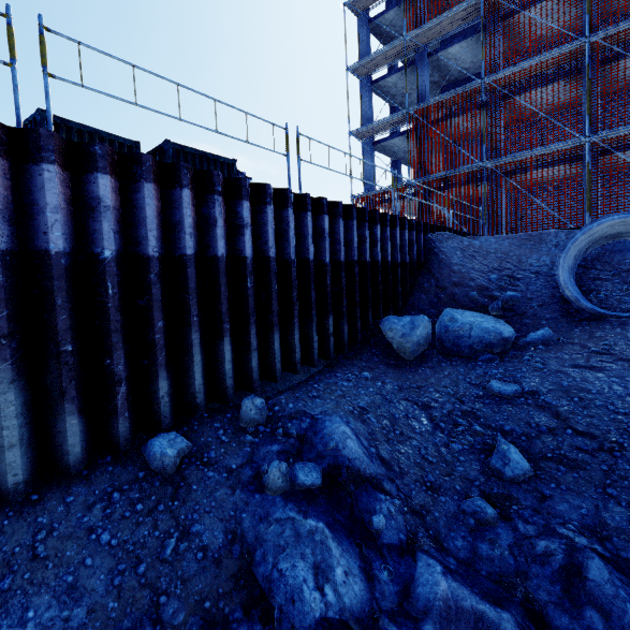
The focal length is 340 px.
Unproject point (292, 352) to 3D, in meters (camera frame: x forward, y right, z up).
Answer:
(6.26, -0.42, -0.67)

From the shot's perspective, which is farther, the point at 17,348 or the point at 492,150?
the point at 492,150

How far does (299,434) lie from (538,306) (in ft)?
22.6

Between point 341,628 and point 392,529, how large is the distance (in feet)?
3.62

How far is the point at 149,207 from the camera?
4.22m

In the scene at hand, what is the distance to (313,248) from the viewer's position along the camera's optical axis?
677cm

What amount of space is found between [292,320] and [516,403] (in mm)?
3856

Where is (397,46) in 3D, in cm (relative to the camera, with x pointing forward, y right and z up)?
(1961, 481, 1571)

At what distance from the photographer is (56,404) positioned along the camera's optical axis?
3.63 m

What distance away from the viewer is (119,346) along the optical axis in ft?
13.2

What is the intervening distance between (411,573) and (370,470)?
109cm

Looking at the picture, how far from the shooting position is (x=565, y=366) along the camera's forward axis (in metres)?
5.90

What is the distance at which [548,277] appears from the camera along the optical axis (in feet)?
30.1

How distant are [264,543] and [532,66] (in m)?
21.2

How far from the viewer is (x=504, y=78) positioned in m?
16.0

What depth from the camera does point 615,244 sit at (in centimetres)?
1093

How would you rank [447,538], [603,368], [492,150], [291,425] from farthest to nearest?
[492,150]
[603,368]
[291,425]
[447,538]

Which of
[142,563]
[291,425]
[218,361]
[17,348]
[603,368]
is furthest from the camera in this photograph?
[603,368]

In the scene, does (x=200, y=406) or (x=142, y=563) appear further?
(x=200, y=406)

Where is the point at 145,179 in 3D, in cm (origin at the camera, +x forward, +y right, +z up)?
(417, -210, 168)

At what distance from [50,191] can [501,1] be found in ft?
70.1

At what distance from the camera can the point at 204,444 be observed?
437 centimetres

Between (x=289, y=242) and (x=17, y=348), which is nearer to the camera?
(x=17, y=348)
